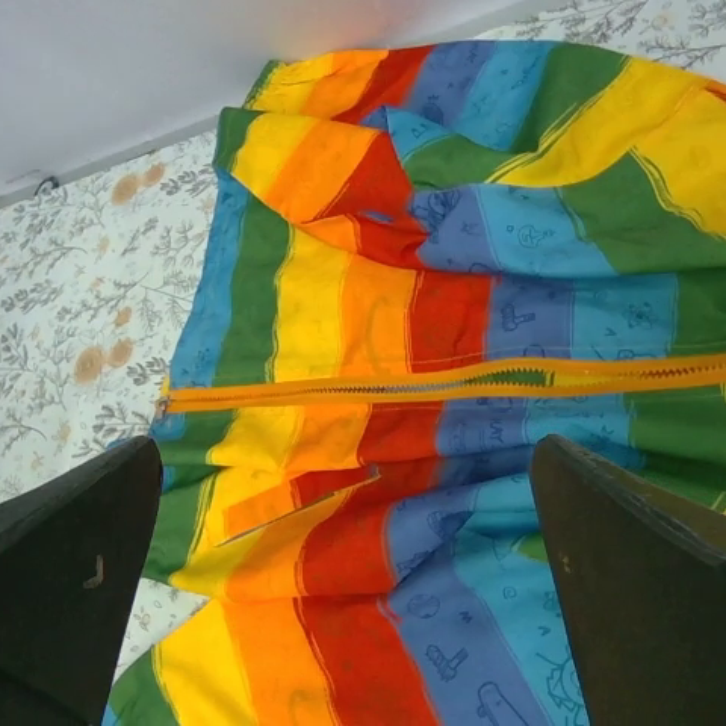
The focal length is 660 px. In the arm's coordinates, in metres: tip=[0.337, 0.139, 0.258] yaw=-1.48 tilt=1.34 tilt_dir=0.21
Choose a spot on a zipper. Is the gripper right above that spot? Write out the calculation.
Zipper: pixel (513, 377)
Going straight down, the gripper lands at: (571, 576)
Error right in the image: about -0.018 m
Error up in the image: about 0.119 m
Image right, in the arm's axes = (cos(yaw), sin(yaw)) = (cos(-1.48), sin(-1.48)) = (0.091, -0.996)
Image up, in the arm's axes = (-sin(yaw), cos(yaw)) = (0.996, 0.091)
Move = error right * image right + error up * image up = -0.018 * (0.091, -0.996) + 0.119 * (0.996, 0.091) = (0.117, 0.029) m
Target = tip + move = (0.337, 0.139) + (0.117, 0.029) = (0.454, 0.168) m
Distance to move = sqrt(0.117^2 + 0.029^2) = 0.121 m
Lined up (within 0.02 m)? 0.121 >= 0.02, so no
